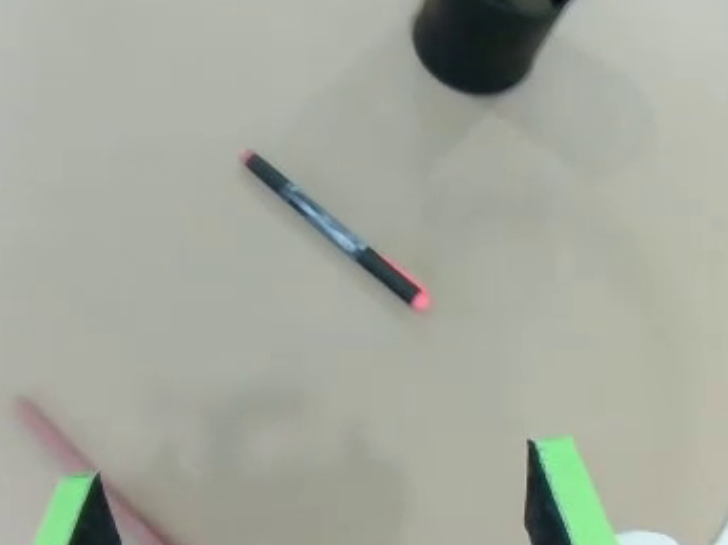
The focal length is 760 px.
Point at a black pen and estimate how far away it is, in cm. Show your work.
Location: (259, 166)
Edge pixels: (241, 154), (427, 305)
Size in pixels = √((427 − 241)² + (305 − 154)²) = 240 px
True size ≈ 13.9 cm
Distance from the camera = focal length × true size / size in pixels = 760 × 13.9 / 240 = 44.0 cm
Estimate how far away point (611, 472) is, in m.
0.418
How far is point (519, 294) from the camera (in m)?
0.440
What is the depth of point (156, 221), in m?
0.440
